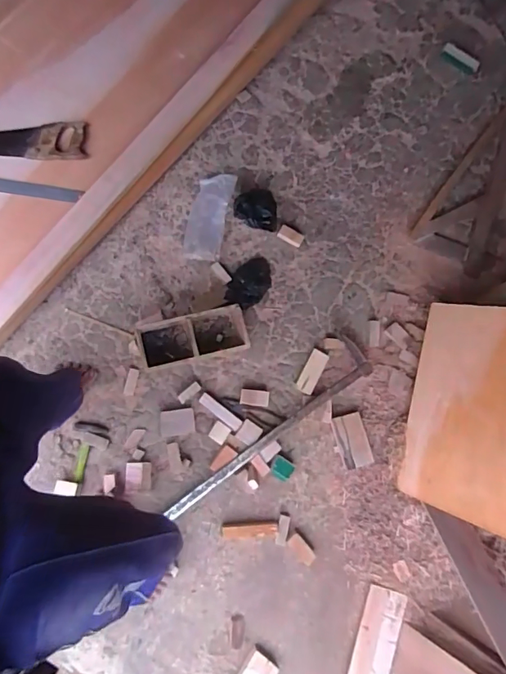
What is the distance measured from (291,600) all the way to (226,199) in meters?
1.126

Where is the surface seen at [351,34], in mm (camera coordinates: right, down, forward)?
(343, -1059, 1588)

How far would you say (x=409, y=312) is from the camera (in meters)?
1.460

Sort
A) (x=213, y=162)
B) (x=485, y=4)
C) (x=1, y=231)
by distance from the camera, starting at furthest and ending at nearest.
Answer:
(x=485, y=4), (x=213, y=162), (x=1, y=231)

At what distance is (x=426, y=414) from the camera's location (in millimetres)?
1338

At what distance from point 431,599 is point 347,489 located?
13.47 inches

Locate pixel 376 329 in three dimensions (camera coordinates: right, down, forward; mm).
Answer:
(366, -26, 1439)

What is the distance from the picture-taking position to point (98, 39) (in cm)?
134.4

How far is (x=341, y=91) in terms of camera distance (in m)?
1.568

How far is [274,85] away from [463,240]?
79.8 cm

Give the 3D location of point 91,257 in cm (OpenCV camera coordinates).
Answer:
(-47.6, -23.4, 134.0)

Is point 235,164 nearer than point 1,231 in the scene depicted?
No

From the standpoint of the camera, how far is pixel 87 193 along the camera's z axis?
4.222ft

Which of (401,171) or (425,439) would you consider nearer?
(425,439)

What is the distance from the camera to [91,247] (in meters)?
1.335

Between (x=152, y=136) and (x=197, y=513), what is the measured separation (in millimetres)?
1089

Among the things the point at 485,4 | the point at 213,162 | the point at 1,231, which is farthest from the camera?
the point at 485,4

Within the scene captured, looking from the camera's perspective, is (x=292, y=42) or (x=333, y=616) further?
(x=292, y=42)

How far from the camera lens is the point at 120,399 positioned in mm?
1334

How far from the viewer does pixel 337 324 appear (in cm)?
142.8

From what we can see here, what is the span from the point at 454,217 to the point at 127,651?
1554 millimetres

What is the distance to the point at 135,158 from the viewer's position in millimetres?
1332

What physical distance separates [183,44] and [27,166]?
2.047 feet
